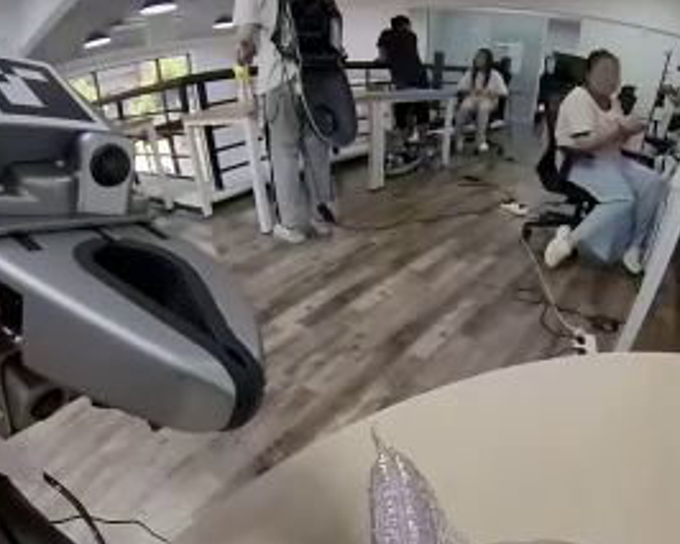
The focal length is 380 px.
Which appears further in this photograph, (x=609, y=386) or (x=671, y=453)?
(x=609, y=386)

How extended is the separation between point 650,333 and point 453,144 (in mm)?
3553

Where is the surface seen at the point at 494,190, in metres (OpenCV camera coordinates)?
(1.342, -0.782, 3.373)

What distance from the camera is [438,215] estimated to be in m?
2.829

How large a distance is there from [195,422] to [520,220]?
2.977m

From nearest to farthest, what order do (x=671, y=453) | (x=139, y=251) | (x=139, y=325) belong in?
(x=139, y=325), (x=139, y=251), (x=671, y=453)

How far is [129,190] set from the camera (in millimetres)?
182

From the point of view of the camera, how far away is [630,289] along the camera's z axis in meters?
1.826

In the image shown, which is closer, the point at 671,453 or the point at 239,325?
the point at 239,325

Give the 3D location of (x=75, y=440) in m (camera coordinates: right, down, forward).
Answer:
(-1.008, 0.546, 1.248)

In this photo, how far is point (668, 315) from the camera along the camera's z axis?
1.611 meters

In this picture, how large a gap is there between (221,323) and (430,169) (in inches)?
162.85

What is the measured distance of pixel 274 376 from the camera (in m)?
1.438

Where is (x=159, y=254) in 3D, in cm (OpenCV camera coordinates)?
(-7.6, -1.0, 16.7)

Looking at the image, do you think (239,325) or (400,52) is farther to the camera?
(400,52)

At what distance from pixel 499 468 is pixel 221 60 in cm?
487.7

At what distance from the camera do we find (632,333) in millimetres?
1167

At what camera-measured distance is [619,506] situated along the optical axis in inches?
6.37

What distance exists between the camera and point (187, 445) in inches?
46.24

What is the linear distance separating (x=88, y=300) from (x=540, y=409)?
271 millimetres

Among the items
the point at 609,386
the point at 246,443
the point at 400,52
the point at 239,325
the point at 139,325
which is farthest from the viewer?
the point at 400,52

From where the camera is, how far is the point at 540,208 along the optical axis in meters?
2.966

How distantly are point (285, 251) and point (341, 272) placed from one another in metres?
0.478
